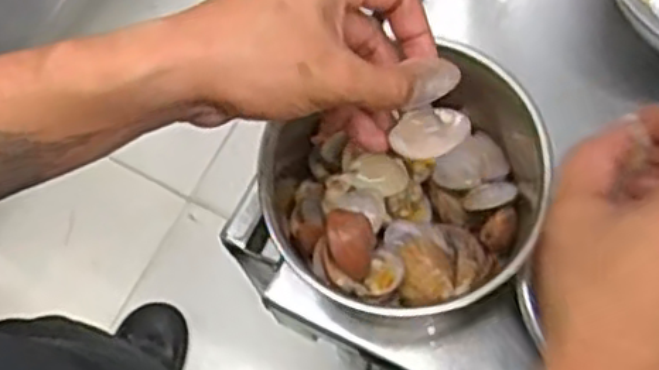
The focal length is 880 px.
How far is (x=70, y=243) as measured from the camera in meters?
1.436

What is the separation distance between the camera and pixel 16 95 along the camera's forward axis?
1.169 feet

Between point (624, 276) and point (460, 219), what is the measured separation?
0.209 m

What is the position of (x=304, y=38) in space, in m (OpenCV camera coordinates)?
(-0.011, -0.063, 0.377)

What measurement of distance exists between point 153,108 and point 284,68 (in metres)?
0.058

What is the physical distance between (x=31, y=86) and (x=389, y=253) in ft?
0.751

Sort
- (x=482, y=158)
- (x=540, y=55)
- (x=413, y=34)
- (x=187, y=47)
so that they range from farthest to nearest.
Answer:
(x=540, y=55) → (x=482, y=158) → (x=413, y=34) → (x=187, y=47)

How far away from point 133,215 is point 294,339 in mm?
339

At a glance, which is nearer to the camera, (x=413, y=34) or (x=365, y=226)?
(x=413, y=34)

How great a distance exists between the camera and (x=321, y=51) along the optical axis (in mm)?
380

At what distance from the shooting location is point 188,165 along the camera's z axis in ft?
4.855

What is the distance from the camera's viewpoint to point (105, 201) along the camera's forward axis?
1.471 m

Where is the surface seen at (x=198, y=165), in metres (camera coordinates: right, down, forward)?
(-0.221, -0.032, 1.481)

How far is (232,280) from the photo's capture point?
56.28 inches

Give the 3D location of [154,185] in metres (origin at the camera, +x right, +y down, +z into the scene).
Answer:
(-0.294, 0.001, 1.477)

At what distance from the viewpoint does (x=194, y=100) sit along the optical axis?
0.378m

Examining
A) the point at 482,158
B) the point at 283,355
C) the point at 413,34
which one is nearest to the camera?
the point at 413,34

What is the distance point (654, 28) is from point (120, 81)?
328mm

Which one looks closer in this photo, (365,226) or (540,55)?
(365,226)

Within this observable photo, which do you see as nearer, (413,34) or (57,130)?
(57,130)

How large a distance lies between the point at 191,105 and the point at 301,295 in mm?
214

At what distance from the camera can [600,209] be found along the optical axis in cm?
35.1

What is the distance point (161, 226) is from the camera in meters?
1.447
